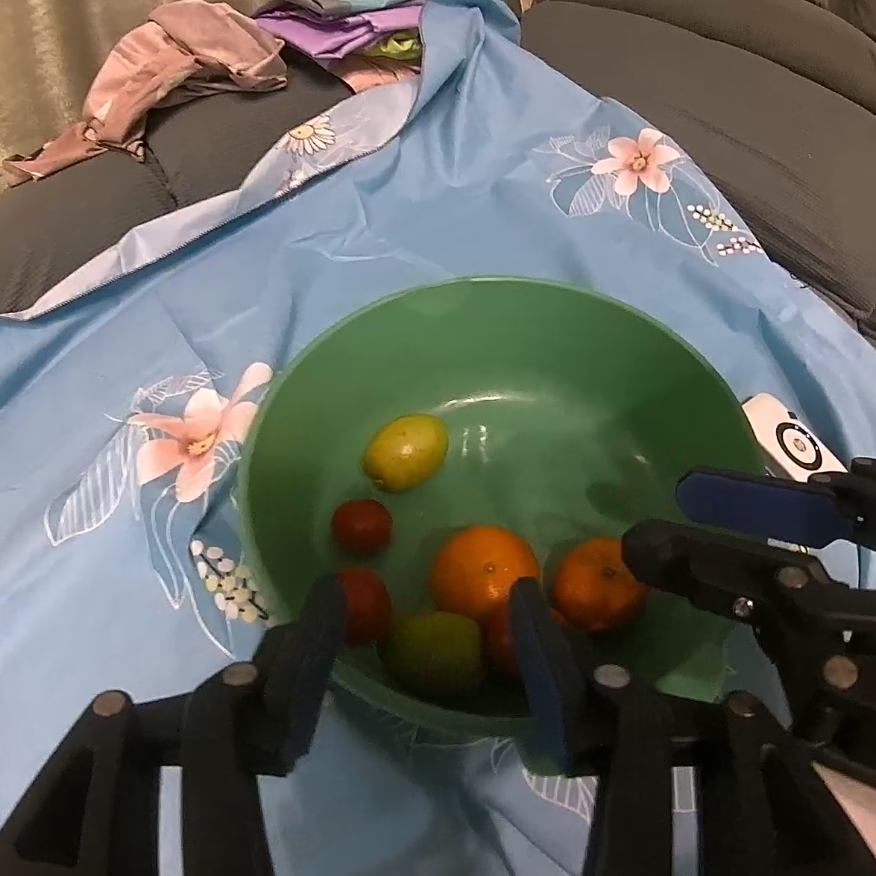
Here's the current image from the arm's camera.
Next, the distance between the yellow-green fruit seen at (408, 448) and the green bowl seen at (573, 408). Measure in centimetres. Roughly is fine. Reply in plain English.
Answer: Straight-line distance, the yellow-green fruit seen at (408, 448) to the green bowl seen at (573, 408): 10 centimetres.
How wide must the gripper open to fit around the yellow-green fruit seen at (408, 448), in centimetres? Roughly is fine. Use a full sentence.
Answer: The real-world width of the yellow-green fruit seen at (408, 448) is close to 5 centimetres.
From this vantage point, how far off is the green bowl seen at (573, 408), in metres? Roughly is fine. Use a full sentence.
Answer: The camera is separated from the green bowl seen at (573, 408) by 0.25 metres.
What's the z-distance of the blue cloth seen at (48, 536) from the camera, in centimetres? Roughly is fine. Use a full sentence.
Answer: Seen from the camera, the blue cloth seen at (48, 536) lies at a depth of 21 centimetres.
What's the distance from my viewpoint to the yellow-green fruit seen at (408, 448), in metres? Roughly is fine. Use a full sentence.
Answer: Looking through the camera, the yellow-green fruit seen at (408, 448) is about 0.22 metres away.
